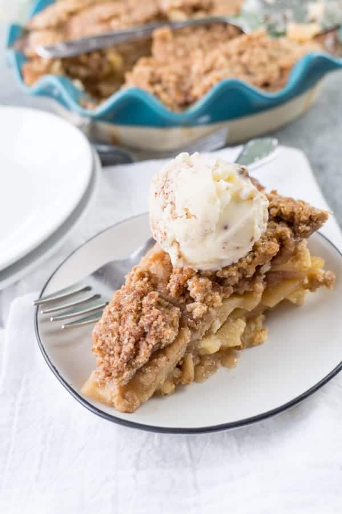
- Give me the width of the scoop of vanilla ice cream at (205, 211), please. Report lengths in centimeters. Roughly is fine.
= 6
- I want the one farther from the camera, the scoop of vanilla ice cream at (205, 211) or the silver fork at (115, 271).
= silver fork
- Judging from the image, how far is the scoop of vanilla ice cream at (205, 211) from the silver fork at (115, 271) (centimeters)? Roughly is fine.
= 9
